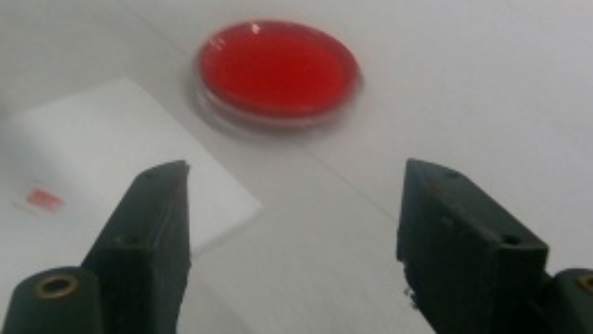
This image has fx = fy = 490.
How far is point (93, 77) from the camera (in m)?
0.24
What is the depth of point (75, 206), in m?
0.18
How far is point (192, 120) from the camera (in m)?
0.22
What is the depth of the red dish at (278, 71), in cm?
22.7
